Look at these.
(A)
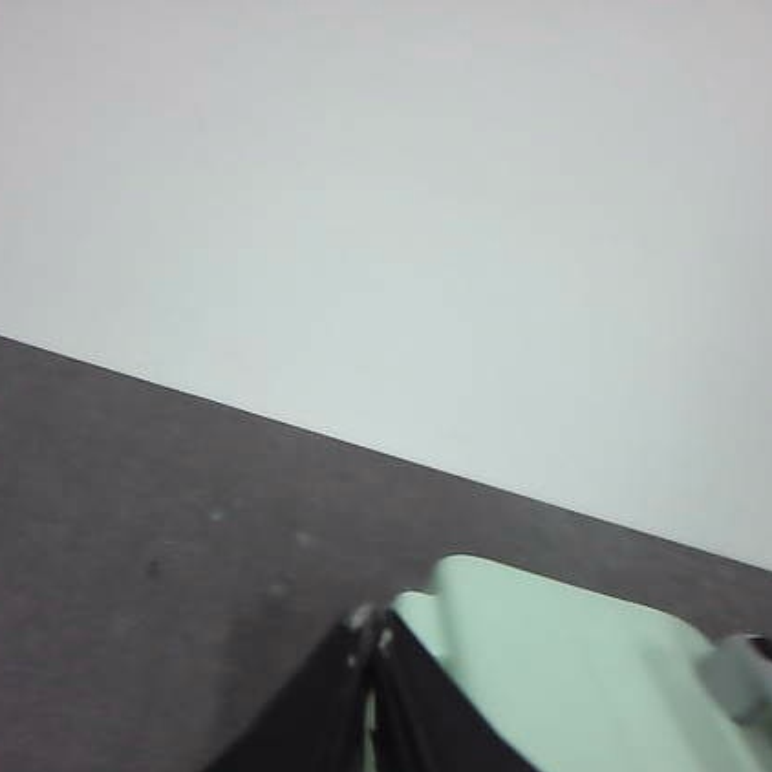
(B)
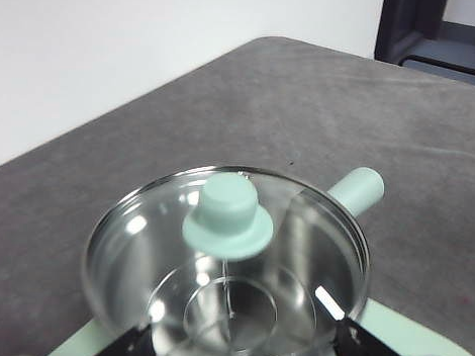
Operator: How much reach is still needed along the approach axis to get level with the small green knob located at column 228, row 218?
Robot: 109 mm.
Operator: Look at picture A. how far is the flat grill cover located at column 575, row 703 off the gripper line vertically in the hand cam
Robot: 162 mm down.
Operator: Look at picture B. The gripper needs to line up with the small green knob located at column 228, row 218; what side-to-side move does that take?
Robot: 9 mm left.
